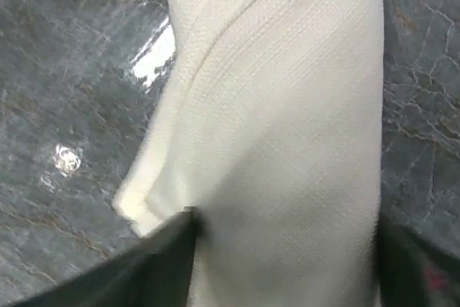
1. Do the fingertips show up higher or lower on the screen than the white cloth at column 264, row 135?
lower
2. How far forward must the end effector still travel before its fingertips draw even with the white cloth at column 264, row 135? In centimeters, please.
1.1 cm
